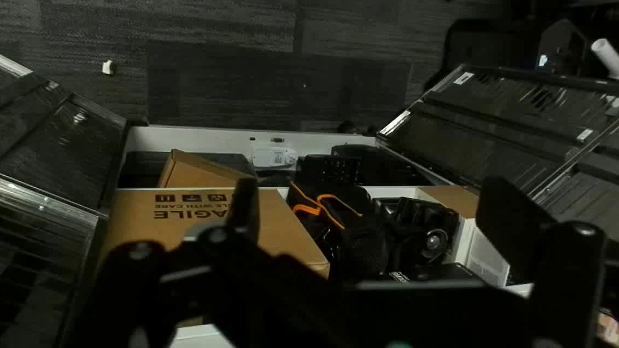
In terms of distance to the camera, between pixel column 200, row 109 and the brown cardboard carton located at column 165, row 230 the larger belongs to pixel column 200, row 109.
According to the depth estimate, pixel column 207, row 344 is 0.5 meters from the camera.
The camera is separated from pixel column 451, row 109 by 1.5 meters.
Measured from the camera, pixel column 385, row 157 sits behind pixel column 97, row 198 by 0.7 meters.
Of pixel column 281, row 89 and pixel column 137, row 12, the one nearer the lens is pixel column 137, row 12.
